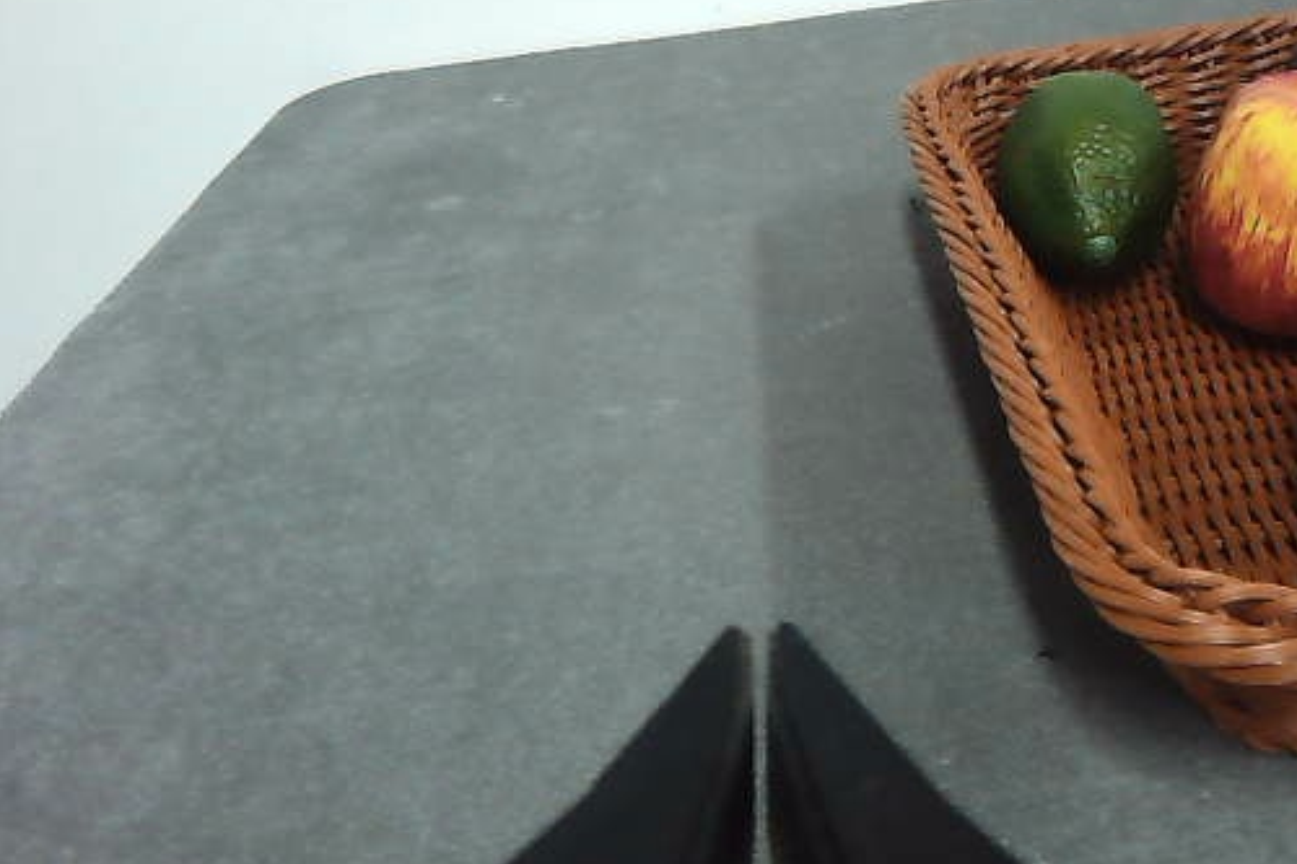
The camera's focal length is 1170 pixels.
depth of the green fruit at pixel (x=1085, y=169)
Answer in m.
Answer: 0.355 m
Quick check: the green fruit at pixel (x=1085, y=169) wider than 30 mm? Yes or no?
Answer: yes
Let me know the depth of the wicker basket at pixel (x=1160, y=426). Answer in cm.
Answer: 31.7 cm
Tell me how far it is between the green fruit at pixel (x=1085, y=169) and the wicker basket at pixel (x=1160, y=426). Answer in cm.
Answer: 8.5 cm
